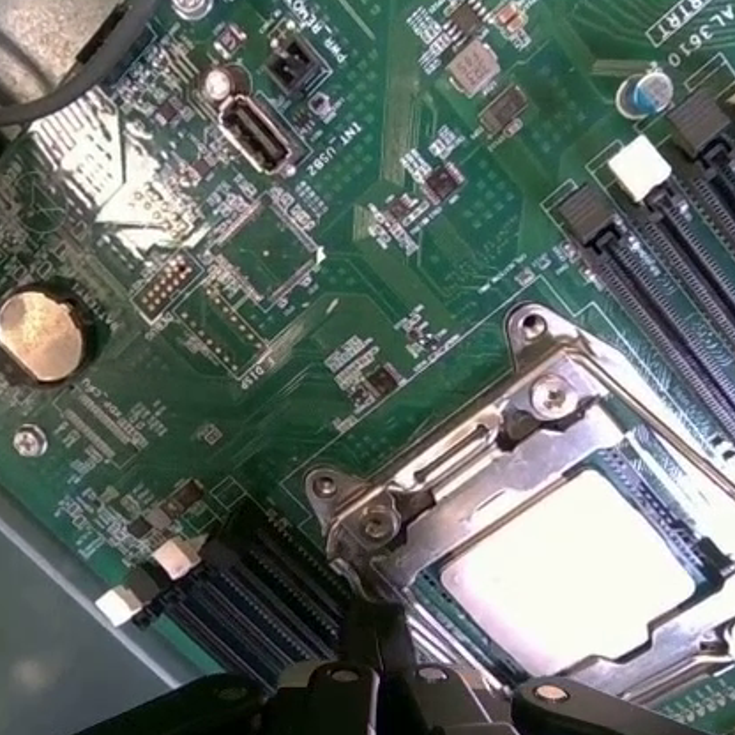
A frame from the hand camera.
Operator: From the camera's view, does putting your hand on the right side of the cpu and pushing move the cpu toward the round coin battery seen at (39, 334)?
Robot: yes
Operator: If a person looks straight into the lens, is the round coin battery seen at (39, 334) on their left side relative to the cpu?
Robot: no
